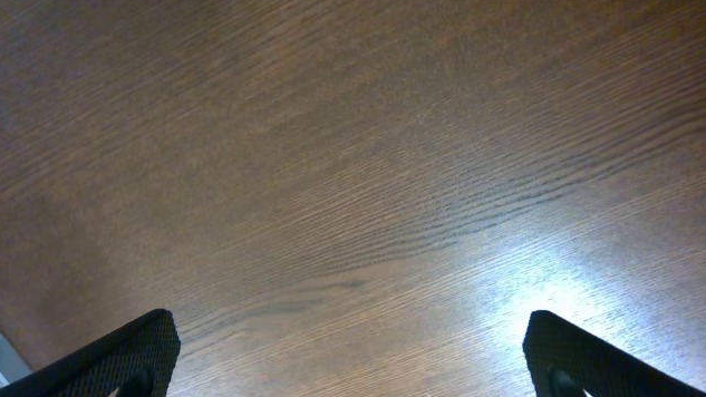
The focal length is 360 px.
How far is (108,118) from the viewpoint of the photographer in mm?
258

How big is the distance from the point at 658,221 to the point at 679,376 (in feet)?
0.431

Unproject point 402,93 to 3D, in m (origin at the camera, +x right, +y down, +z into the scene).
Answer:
(0.033, -0.072, 0.247)

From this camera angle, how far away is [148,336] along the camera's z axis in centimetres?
8.2

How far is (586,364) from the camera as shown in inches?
2.83

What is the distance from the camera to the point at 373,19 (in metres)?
0.237

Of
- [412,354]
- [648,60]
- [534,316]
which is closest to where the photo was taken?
[534,316]

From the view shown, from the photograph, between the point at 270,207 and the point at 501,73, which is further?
the point at 270,207

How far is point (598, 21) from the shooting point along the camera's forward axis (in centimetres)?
23.2

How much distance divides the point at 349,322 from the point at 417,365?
0.066m

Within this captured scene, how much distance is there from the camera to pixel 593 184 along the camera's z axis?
255 mm

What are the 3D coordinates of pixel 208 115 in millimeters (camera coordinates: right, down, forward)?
(-103, -59, 255)

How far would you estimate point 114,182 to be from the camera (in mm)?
269

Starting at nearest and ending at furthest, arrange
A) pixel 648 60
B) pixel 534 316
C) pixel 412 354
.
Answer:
pixel 534 316 → pixel 648 60 → pixel 412 354

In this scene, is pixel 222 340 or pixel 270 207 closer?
pixel 270 207

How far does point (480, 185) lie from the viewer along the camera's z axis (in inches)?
10.18

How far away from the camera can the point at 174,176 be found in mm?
266

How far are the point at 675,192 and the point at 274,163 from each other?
0.284 m

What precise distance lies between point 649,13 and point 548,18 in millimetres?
63

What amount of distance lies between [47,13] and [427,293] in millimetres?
336

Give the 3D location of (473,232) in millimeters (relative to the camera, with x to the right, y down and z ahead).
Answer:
(88, 25, 266)

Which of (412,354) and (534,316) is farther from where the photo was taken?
(412,354)

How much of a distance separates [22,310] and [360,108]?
323 millimetres
